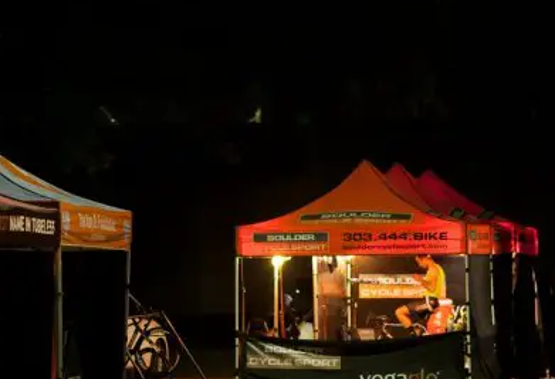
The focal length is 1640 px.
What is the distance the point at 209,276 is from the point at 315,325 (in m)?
16.4

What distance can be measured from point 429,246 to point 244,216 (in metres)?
21.8

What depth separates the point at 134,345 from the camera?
27468 mm

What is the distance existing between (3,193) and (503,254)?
12416 mm

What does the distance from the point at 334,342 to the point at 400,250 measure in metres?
1.63

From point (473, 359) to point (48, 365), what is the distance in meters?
7.87

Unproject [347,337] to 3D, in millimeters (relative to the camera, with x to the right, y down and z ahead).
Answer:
(1089, 2311, 25754)

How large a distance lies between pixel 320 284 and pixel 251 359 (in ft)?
12.8

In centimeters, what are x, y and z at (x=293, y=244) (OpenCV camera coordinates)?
(23, 81, 2403)

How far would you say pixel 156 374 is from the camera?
27.2m

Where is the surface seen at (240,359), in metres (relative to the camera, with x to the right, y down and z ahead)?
(-0.54, 2.49, 24.02)

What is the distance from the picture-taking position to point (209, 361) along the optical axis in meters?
37.5

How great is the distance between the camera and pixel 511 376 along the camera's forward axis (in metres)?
28.3

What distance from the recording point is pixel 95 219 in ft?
58.5

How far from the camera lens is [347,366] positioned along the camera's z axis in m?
23.6

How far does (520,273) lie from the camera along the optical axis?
28664 millimetres

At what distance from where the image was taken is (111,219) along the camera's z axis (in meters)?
18.4

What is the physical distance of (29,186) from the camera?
58.9 ft

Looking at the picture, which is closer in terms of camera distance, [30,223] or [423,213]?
[30,223]
